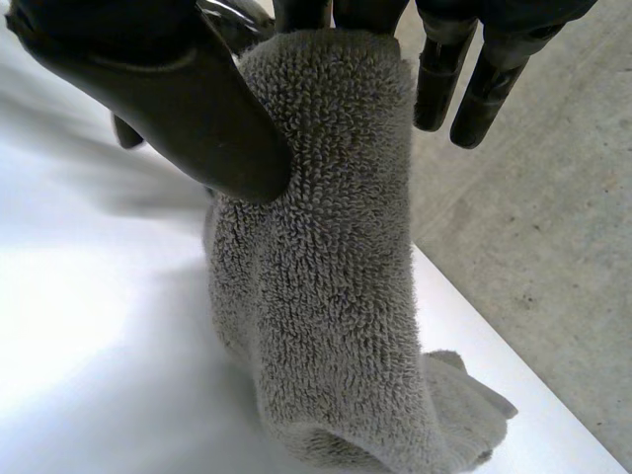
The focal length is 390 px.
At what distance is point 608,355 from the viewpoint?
56.4cm

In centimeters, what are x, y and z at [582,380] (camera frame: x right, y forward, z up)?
(40.8, 58.2, -22.2)

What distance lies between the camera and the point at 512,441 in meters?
0.444

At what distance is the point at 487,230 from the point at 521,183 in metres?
0.095

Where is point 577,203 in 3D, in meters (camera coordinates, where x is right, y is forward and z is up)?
(0.407, 0.593, 0.046)

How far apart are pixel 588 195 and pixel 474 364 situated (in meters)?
0.314

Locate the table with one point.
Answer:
(79,317)

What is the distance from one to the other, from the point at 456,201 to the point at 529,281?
18.2cm

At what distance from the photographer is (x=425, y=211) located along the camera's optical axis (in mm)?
744

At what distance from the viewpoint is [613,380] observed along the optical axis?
55.9 centimetres

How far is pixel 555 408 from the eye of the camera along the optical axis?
0.565 meters

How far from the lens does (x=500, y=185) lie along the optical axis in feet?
2.176

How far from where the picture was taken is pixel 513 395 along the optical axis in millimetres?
526

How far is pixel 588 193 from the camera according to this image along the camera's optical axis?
0.586 m

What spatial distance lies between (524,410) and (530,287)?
0.201 metres
